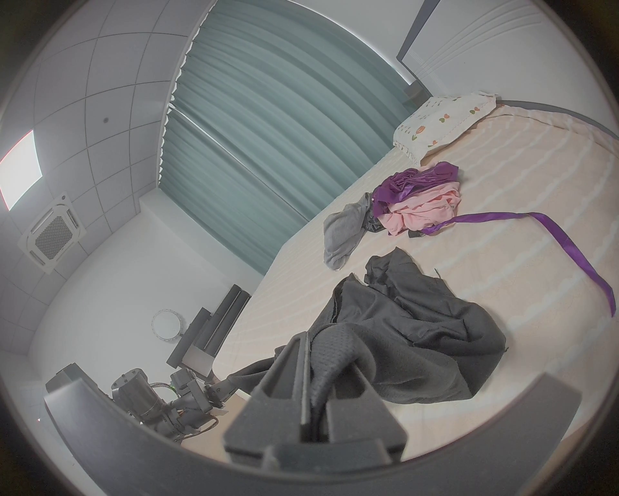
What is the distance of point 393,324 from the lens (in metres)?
0.241

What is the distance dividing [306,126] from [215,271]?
2.546m

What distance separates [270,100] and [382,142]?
1.112 m

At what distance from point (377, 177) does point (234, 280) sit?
270.8 centimetres

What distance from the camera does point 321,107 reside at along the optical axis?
1.197 metres

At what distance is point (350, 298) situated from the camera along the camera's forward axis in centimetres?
38.2

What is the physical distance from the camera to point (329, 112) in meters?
1.212

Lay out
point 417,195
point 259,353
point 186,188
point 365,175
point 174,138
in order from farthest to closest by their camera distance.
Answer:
point 186,188 → point 174,138 → point 365,175 → point 259,353 → point 417,195

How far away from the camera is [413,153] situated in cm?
55.9

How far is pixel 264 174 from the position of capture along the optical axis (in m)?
1.785

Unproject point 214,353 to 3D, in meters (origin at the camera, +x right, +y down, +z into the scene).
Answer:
(-1.404, 1.555, 2.019)

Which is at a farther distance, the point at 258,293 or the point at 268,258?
the point at 268,258

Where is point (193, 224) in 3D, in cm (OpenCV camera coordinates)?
(-207.7, -43.6, 263.6)

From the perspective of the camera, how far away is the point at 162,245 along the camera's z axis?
7.882ft

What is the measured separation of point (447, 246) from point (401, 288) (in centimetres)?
12.8

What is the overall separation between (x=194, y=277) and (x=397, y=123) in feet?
11.550

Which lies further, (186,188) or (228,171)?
(186,188)

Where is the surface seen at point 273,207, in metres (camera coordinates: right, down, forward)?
(-0.441, -0.513, 2.041)

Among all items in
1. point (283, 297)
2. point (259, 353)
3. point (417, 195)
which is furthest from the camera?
point (283, 297)

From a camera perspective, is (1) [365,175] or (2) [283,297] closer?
(2) [283,297]

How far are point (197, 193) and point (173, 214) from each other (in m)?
0.746

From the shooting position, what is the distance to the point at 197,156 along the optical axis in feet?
5.945

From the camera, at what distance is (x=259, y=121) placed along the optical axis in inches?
54.91
